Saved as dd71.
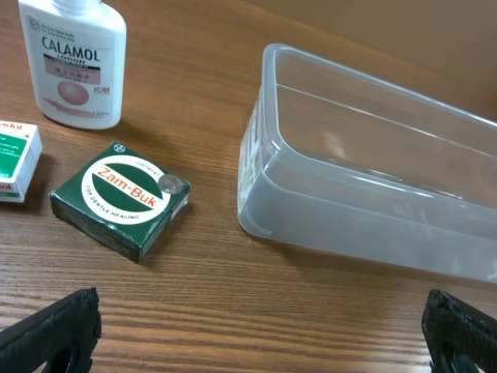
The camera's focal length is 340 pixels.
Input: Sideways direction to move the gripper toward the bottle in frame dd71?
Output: left
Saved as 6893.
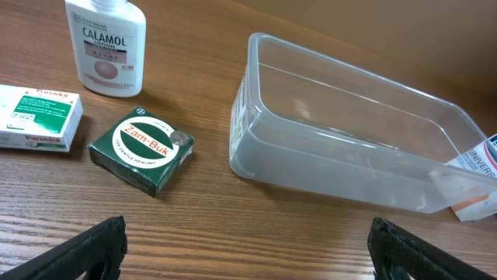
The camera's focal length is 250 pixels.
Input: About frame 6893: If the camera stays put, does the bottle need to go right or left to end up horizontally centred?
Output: right
